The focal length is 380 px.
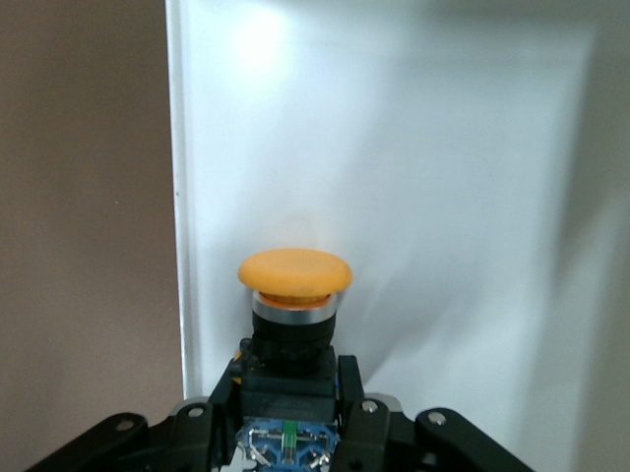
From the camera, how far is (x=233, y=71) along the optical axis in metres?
0.131

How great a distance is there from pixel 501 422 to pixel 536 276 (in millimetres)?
70

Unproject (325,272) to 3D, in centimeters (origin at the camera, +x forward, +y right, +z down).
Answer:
(12.1, 0.2, 1.1)

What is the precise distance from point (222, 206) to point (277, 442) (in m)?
0.085

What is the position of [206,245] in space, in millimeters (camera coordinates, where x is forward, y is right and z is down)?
(147, -43, 3)

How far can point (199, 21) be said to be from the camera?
0.127 m

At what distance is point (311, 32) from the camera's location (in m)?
0.128

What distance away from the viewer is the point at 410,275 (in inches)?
5.73

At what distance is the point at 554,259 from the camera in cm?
14.6

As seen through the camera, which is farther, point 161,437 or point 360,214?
point 360,214

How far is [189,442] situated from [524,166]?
139mm

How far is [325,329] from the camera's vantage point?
124 mm

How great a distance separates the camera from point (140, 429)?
0.107 m

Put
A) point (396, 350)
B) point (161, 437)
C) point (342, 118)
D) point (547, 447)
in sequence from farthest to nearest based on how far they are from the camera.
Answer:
point (547, 447) → point (396, 350) → point (342, 118) → point (161, 437)

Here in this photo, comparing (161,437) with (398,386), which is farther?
(398,386)

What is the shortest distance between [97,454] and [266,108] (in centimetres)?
11.4

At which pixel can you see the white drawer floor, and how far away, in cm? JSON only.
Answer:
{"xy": [443, 196], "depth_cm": 13.9}

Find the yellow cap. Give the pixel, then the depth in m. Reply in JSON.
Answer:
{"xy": [294, 273], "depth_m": 0.119}

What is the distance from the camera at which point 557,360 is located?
0.159m
